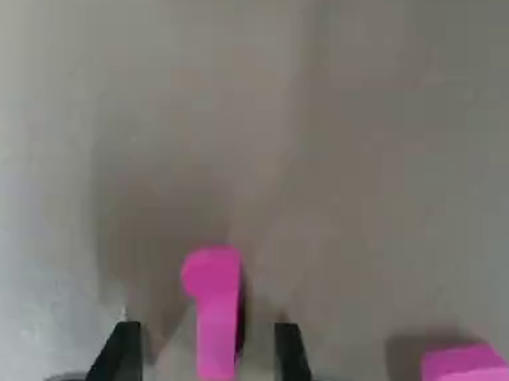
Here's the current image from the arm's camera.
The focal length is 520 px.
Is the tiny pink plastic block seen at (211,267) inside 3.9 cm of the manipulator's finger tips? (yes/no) yes
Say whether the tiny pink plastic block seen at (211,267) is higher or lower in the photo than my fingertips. higher
